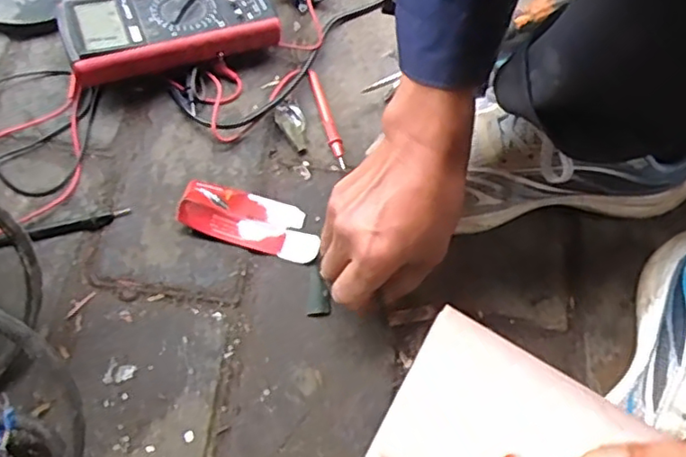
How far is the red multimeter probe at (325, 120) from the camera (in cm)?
54.2
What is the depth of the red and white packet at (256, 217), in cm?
49.0
